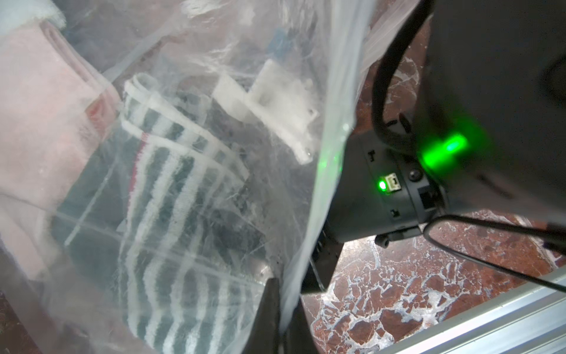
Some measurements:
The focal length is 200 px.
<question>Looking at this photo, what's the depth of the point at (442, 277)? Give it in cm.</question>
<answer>About 19.1 centimeters from the camera.</answer>
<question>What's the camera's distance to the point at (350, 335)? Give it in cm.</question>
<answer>19.7 centimeters.</answer>
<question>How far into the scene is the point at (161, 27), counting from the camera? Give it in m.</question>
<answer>Estimated at 0.186 meters.</answer>
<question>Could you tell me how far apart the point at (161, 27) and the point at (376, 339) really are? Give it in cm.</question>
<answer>35.1 centimeters</answer>
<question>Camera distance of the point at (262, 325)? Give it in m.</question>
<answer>It's 0.066 meters away.</answer>
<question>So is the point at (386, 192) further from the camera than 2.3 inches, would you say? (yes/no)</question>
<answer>yes</answer>
